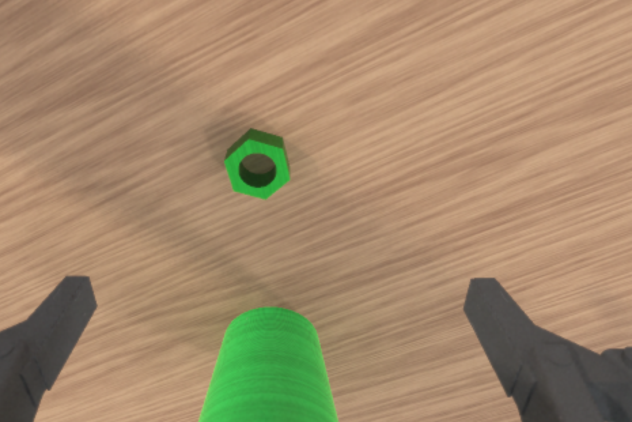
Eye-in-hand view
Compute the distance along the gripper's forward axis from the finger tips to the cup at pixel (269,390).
~35 mm
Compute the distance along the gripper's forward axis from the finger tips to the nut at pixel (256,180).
~84 mm
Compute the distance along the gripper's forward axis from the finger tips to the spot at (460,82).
~92 mm
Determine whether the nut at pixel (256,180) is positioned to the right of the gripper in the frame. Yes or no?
no
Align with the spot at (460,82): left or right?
right
